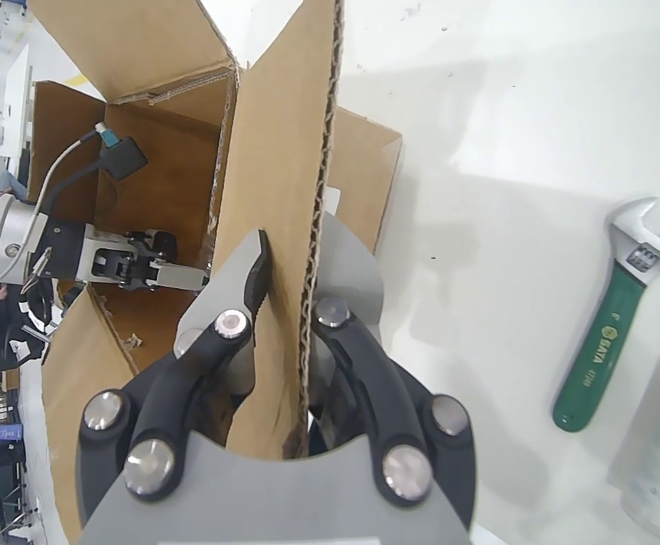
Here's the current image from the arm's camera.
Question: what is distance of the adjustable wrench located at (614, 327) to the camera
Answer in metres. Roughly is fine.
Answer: Around 0.22 m

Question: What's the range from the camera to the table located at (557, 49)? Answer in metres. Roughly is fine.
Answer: Around 0.22 m

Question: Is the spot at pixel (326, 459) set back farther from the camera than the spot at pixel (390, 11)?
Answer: No

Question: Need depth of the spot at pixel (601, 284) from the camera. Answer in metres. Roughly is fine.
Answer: Around 0.23 m

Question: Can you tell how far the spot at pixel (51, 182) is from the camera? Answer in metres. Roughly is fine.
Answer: Around 0.27 m

